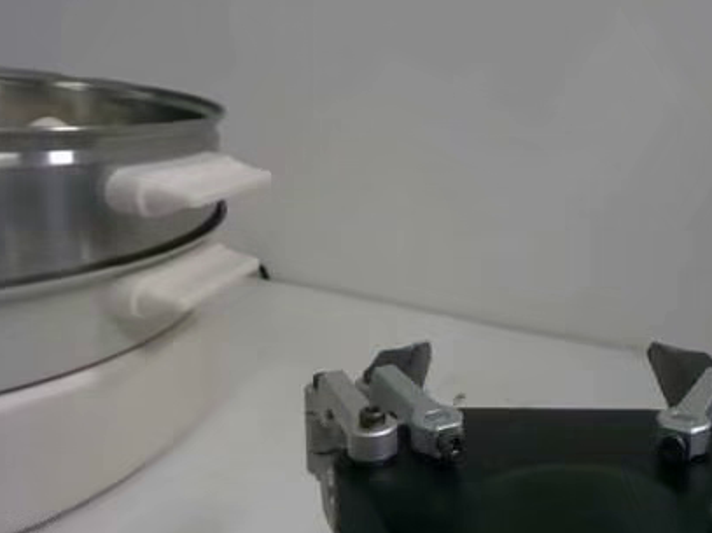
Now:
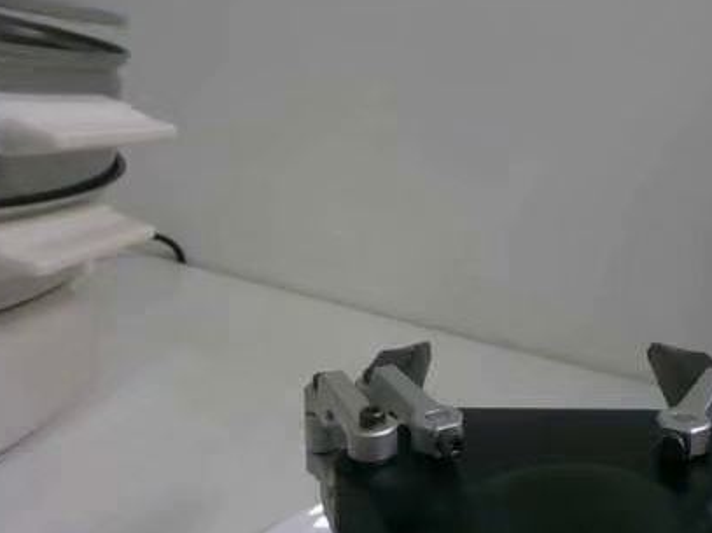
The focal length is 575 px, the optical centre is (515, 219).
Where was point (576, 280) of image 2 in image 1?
[627, 273]
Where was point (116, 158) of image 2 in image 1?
[220, 201]
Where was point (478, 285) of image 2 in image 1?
[535, 283]
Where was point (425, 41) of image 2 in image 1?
[471, 60]
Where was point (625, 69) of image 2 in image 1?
[661, 70]
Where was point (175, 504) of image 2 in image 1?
[297, 493]
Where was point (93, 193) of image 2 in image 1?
[209, 234]
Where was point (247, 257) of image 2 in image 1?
[323, 270]
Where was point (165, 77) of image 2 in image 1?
[239, 113]
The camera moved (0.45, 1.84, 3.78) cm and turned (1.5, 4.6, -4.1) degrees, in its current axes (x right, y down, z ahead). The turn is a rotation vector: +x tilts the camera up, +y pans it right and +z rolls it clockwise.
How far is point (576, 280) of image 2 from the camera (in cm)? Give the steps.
In image 1: (627, 273)
Lens distortion: small
With the camera's turn undone = (627, 273) rotated by (-1.5, -4.6, 4.1) degrees = (575, 294)
Disparity in y = 294 - 280 = 14 px
Pixels from centre = 294 - 219 = 75 px
Depth = (focal length × move down - pixels from centre × move ahead) / disparity = (575 × 1.84 - 75 × 3.78) / 14 = (1058 - 283.5) / 14 = 774.5 / 14 = 55.3 cm
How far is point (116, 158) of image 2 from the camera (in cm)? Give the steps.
In image 1: (220, 201)
Lens distortion: small
With the camera's turn undone = (220, 201) rotated by (-1.5, -4.6, 4.1) degrees = (161, 192)
Disparity in x = 161 - 116 = 45 px
Pixels from centre = 161 - 515 = -354 px
Depth = (focal length × move right - pixels from centre × move ahead) / disparity = (575 × 0.45 - (-354) × 3.78) / 45 = (258.75 - (-1338.12)) / 45 = 1596.87 / 45 = 35.5 cm
